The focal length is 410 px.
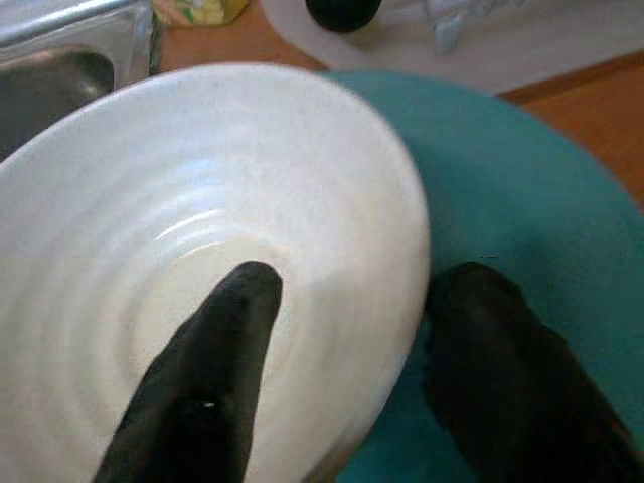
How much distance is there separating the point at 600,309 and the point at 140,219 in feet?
0.534

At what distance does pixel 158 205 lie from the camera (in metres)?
0.162

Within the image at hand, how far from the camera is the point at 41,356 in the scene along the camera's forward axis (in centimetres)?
14.3

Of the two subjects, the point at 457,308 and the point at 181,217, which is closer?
the point at 457,308

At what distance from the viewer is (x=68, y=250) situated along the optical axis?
15.9 cm

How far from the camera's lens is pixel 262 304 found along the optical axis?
0.281 feet

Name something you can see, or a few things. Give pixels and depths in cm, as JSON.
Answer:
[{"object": "teal plate", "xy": [523, 192], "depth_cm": 14.4}]

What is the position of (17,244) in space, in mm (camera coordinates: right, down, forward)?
(-113, 2, 150)

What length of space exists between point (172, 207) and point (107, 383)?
7.0cm

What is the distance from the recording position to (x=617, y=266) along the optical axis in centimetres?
12.1

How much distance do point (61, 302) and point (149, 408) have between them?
11.9 cm

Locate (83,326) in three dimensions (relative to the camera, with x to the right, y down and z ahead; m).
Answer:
(-0.091, 0.034, 0.155)

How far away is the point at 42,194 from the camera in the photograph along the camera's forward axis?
6.00 inches

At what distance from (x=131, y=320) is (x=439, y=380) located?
0.130m

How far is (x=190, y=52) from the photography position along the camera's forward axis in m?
0.337

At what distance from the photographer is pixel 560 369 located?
0.213 feet

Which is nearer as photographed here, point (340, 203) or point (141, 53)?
point (340, 203)

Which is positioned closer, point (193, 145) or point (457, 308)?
point (457, 308)
